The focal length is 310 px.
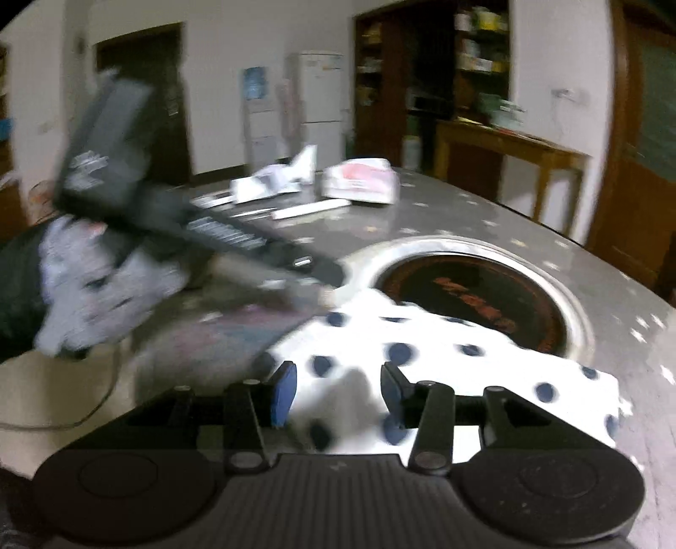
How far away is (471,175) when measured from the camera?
2.43m

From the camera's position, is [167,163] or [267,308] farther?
[167,163]

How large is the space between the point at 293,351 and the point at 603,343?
1.110ft

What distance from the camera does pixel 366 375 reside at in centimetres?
19.5

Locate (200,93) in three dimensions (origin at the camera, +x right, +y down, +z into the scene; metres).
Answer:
(-1.527, -2.212, 2.742)

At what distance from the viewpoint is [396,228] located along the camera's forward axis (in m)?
0.49

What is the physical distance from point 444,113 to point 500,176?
56.06 inches

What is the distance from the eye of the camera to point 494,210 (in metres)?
0.58

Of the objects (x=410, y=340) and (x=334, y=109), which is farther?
(x=334, y=109)

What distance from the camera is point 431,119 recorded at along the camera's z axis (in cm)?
323.3

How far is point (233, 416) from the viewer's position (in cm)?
7.4

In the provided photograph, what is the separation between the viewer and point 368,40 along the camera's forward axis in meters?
2.87

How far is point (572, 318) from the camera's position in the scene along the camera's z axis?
0.984ft

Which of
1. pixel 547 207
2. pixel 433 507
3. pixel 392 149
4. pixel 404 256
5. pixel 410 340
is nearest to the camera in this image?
pixel 433 507

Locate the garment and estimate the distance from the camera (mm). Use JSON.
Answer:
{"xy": [444, 359], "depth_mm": 205}

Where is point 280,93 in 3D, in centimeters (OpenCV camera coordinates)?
(-65.5, -229.4, 305.7)

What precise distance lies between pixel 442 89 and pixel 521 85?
1427 mm

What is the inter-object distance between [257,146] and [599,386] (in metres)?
3.74
